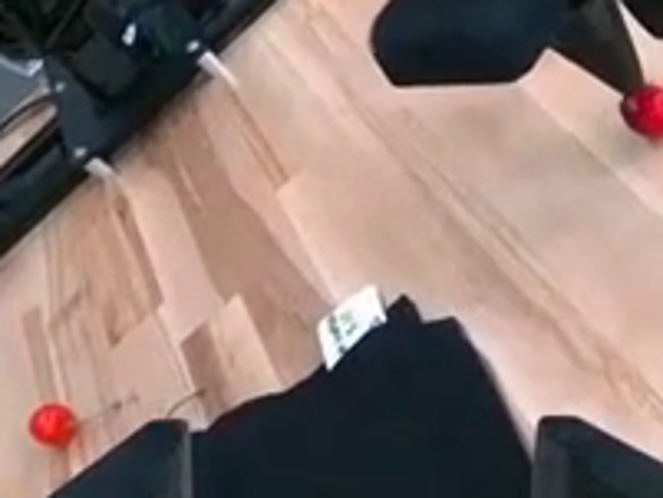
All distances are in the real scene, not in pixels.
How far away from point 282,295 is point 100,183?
0.248m

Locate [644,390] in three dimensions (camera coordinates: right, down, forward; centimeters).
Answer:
(11.4, 5.2, 40.0)

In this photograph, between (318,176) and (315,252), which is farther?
(318,176)

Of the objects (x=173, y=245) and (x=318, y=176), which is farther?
(x=173, y=245)

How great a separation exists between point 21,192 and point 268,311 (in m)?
0.298

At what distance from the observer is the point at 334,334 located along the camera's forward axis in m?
0.516

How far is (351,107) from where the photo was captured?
62.2 centimetres

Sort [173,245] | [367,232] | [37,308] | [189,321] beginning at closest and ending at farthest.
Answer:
[367,232]
[189,321]
[173,245]
[37,308]

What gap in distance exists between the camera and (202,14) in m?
0.776

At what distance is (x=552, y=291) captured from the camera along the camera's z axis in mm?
455

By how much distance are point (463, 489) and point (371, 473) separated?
4.3 cm

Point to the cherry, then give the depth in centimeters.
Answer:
(644, 110), 45.9 centimeters

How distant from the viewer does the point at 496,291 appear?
0.472m

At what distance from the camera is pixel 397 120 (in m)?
0.589

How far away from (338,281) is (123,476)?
45.3cm

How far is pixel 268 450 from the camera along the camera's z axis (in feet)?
1.525

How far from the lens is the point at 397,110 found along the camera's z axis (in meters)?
0.593

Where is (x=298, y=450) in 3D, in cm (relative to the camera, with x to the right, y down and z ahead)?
(-1.4, 8.6, 46.0)
